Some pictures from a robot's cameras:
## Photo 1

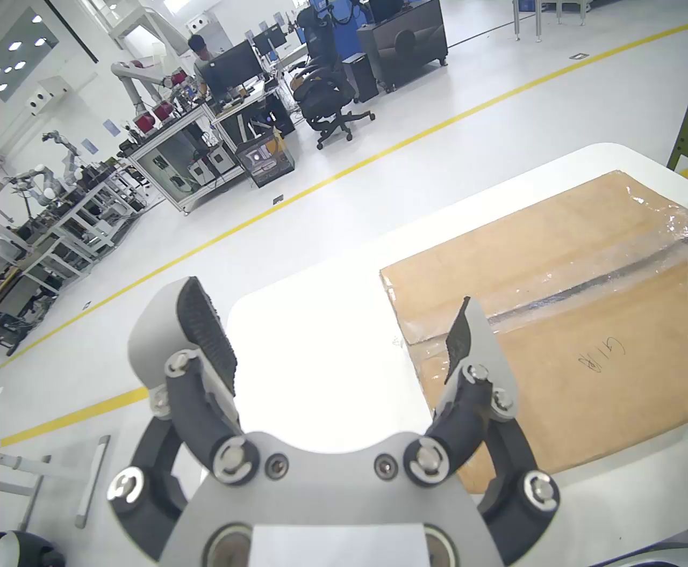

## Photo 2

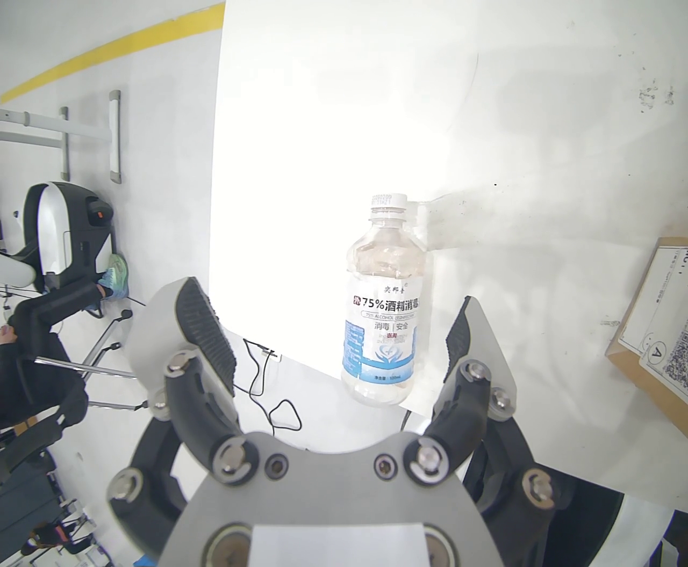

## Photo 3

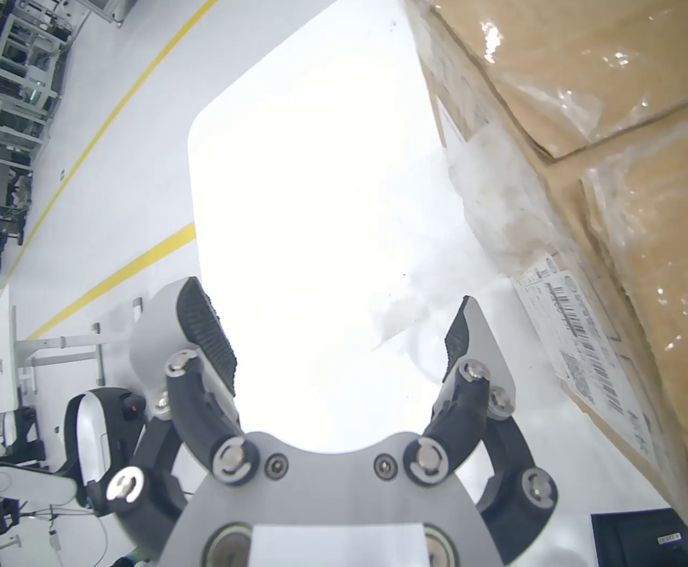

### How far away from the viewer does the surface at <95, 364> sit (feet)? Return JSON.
{"value_ft": 6.2}

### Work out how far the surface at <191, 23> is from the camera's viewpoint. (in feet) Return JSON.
{"value_ft": 5.1}

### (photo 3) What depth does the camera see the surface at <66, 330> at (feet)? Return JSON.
{"value_ft": 7.5}

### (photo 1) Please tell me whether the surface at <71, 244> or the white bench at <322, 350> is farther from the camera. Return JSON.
{"value": "surface at <71, 244>"}

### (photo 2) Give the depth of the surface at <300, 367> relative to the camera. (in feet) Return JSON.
{"value_ft": 3.7}

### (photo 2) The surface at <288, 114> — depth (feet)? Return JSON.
{"value_ft": 0.9}

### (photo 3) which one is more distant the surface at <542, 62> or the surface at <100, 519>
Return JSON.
{"value": "surface at <100, 519>"}

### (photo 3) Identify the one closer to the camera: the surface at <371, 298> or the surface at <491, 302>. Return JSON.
{"value": "surface at <491, 302>"}

